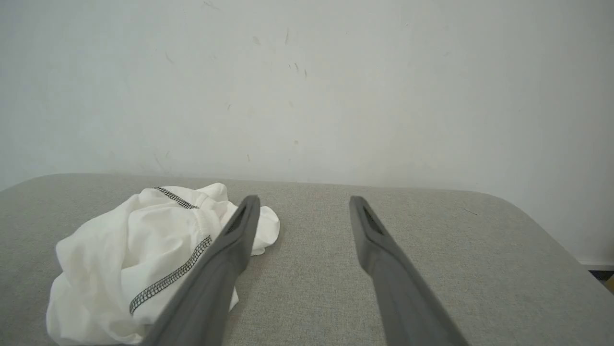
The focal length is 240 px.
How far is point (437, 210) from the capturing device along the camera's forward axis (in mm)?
394

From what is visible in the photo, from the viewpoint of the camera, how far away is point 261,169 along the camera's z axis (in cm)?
62.0

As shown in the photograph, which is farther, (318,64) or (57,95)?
(57,95)

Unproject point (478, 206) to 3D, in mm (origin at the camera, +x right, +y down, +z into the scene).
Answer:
(310, 60, 415)

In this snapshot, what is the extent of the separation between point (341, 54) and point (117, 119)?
58.3cm

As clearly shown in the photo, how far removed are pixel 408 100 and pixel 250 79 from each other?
33.6 cm

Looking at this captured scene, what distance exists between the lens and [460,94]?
47.0 cm

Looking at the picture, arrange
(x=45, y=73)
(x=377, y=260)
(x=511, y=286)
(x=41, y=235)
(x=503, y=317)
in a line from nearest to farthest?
(x=377, y=260), (x=503, y=317), (x=511, y=286), (x=41, y=235), (x=45, y=73)

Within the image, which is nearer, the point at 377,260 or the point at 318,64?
the point at 377,260

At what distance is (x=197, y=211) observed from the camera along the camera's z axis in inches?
9.27

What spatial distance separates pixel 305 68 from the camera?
0.48 meters

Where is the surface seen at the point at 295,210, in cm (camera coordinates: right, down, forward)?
(-1.6, 6.1, 37.9)

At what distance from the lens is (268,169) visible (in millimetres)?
617

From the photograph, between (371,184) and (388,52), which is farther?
(371,184)

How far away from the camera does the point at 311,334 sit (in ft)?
0.69

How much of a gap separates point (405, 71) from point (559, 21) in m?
0.27

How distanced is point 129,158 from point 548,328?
0.88 metres

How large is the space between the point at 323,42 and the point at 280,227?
357 millimetres

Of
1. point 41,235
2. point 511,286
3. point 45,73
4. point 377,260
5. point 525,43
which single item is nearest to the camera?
point 377,260

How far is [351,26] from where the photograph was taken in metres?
0.43

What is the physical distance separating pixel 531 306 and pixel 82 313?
418mm

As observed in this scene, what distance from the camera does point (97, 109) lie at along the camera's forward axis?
1.952 ft

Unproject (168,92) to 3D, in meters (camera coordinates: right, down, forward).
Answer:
(-0.321, -0.187, 0.547)
